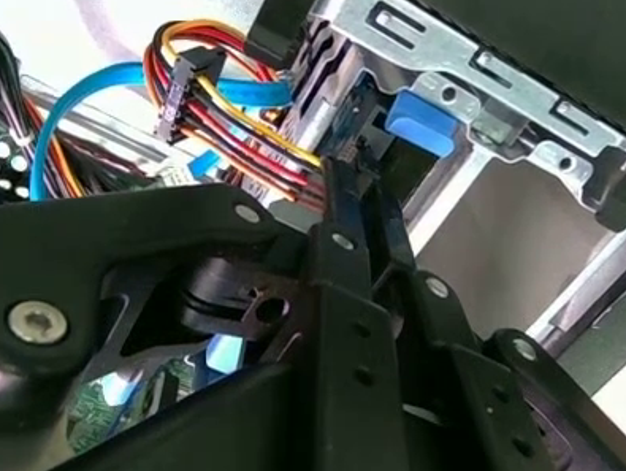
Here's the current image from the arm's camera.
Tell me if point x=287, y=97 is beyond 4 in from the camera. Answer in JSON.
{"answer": true}

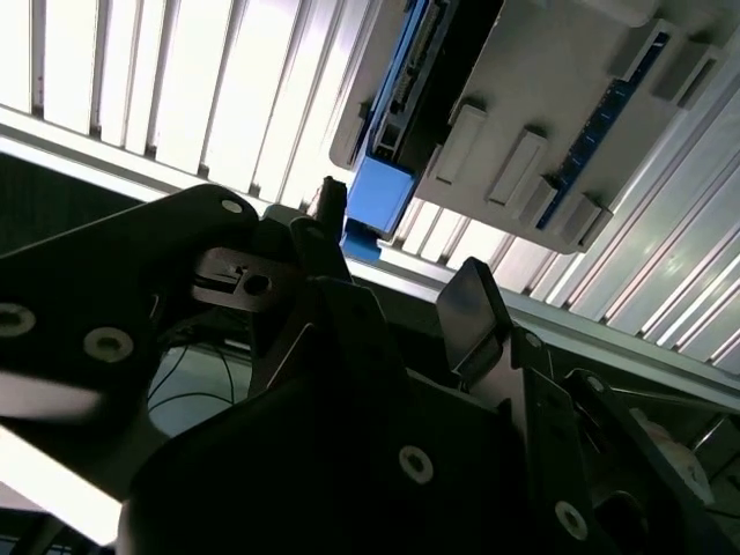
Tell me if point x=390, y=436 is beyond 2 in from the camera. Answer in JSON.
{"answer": true}

